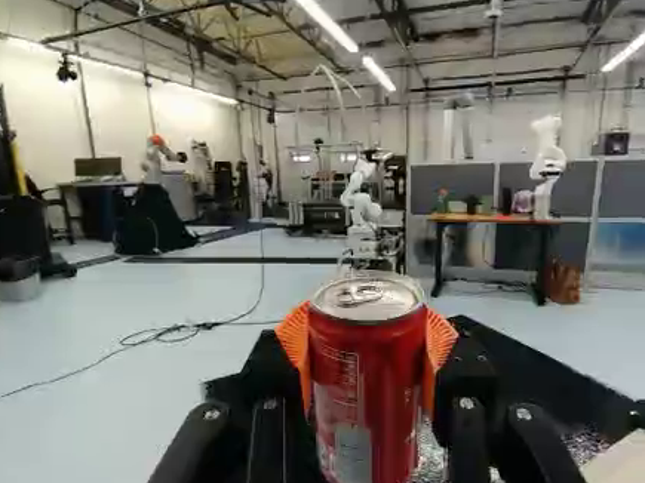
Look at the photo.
Q: Could you figure out which of pixel (485,476) and pixel (177,311) is farther away?
A) pixel (177,311)
B) pixel (485,476)
A: A)
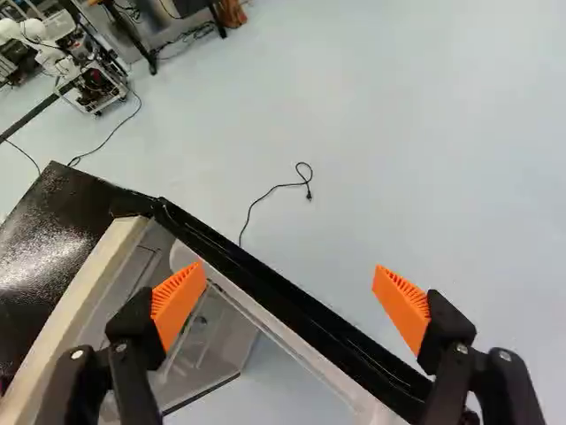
Q: Could you figure out which of pixel (287,38) and the door located at (292,305) is farther away?
A) the door located at (292,305)
B) pixel (287,38)
A: B)
